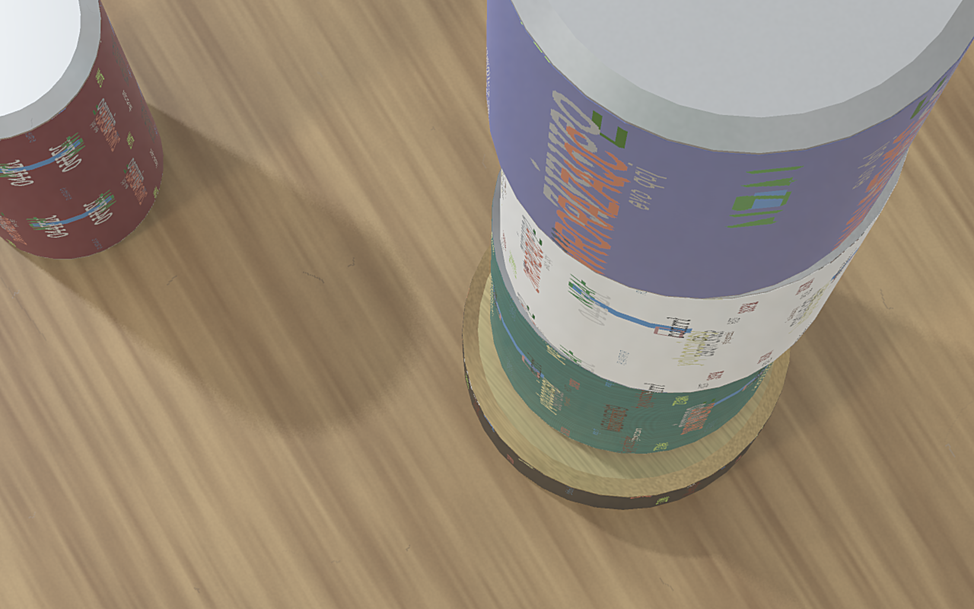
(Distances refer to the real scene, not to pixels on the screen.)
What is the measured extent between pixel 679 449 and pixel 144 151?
15.8cm

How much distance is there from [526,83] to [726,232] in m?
0.043

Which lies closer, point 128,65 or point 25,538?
point 128,65

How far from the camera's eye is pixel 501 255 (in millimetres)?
604

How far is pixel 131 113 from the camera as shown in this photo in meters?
0.683

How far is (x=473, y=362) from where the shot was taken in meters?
0.710

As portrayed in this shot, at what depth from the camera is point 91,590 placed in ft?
2.399

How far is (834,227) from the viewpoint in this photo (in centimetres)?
45.4

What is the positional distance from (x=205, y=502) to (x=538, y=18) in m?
0.373

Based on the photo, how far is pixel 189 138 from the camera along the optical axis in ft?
2.479

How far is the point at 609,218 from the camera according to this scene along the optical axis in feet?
1.446

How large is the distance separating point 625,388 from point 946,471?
0.534 feet

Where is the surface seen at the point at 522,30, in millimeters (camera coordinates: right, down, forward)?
(5, -39, 389)

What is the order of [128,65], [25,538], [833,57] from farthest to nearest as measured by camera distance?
[25,538]
[128,65]
[833,57]

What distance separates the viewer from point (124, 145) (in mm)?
686

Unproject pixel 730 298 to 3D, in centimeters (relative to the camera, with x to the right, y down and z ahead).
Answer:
(4.3, -0.1, 49.1)

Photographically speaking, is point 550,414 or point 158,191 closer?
point 550,414

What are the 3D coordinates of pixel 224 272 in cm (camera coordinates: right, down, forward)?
(-7.1, -0.9, 74.8)

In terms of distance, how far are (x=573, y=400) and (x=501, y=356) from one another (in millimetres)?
49

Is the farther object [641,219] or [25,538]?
[25,538]

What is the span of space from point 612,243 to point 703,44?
0.260 feet

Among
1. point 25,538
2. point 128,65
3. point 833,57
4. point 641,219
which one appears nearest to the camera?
point 833,57

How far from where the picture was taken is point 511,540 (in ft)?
2.409
